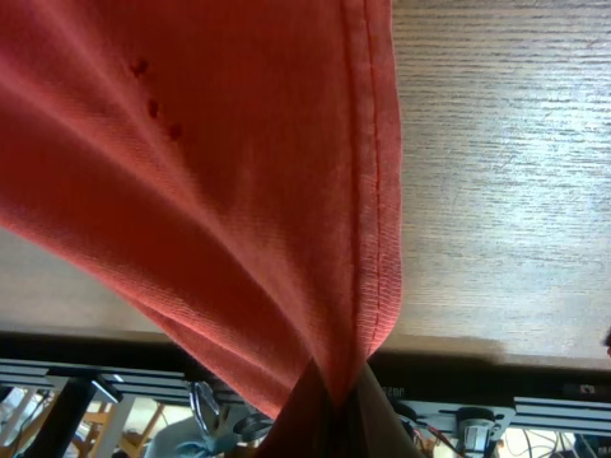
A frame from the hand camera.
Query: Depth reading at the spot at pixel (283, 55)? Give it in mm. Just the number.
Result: 137
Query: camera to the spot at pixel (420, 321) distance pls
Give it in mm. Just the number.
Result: 259
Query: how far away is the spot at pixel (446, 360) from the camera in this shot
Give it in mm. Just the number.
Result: 290
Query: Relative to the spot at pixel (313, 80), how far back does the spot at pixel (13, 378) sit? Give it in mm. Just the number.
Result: 246
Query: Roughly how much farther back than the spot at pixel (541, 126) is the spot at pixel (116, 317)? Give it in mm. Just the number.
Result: 165
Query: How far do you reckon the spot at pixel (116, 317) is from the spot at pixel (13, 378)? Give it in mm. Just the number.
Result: 151
